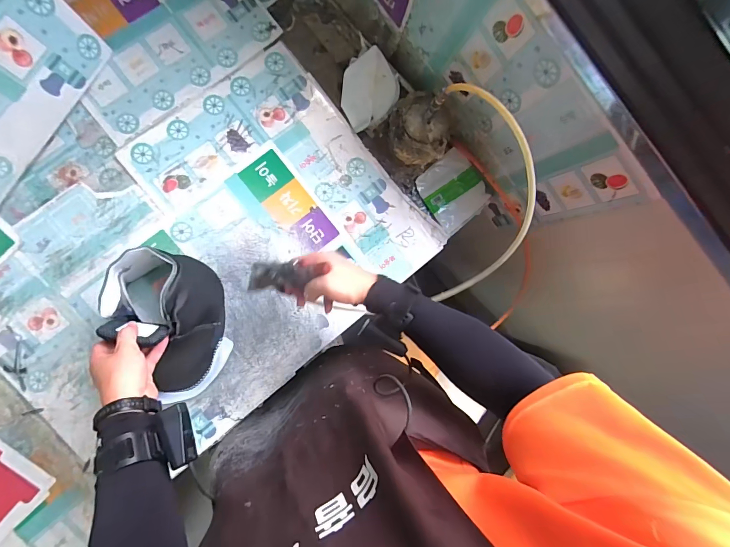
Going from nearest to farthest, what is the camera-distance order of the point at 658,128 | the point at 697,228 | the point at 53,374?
the point at 658,128 < the point at 697,228 < the point at 53,374

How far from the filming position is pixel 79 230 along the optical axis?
639 millimetres

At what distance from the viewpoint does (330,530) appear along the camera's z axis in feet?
0.984

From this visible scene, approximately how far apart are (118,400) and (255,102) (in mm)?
567

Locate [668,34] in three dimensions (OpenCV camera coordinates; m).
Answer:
(0.309, -0.244, 0.350)

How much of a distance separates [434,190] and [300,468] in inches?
22.11

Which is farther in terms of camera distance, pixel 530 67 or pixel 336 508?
pixel 530 67

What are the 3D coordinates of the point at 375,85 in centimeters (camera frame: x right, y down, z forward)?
(2.0, -37.0, 67.7)

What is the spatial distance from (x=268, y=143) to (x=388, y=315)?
0.451 meters

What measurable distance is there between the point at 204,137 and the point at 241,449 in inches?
22.78

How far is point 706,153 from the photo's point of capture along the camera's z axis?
1.287 ft

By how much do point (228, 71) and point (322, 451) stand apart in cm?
70.7

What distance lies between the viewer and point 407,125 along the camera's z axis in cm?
60.8

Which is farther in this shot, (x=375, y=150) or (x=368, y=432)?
(x=375, y=150)

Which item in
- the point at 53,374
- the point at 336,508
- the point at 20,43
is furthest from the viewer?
the point at 53,374

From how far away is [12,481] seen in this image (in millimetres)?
617

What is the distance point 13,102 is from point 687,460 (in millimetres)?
946

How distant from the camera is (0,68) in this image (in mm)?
535

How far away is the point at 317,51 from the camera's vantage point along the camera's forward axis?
708mm

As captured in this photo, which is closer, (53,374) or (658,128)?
(658,128)

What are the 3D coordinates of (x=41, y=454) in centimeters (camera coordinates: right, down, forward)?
(-58.8, 32.9, 62.6)

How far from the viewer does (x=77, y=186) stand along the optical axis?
25.08 inches

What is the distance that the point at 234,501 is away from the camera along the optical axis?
0.437m
